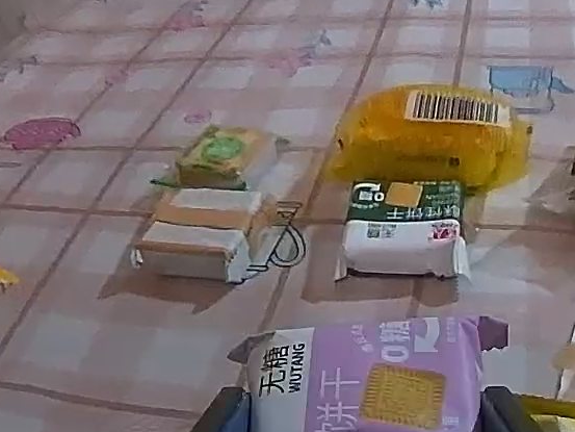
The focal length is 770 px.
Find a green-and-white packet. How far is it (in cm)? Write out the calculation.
Position in the image: (404, 231)
Opposite edges: (345, 229), (464, 230)
Size in pixels = √((464 - 345)² + (230 - 229)²) = 119 px
Physical size ≈ 5.2 cm
Depth = focal length · physical size / size in pixels = 770 · 5.2 / 119 = 33.6 cm
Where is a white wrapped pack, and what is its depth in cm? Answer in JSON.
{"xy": [202, 242], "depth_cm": 34.3}
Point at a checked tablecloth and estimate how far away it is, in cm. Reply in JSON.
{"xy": [119, 80], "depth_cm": 53.4}
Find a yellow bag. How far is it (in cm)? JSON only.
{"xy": [436, 137], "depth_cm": 35.9}
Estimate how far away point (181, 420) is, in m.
0.283
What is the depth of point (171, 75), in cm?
53.1
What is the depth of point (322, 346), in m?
0.134
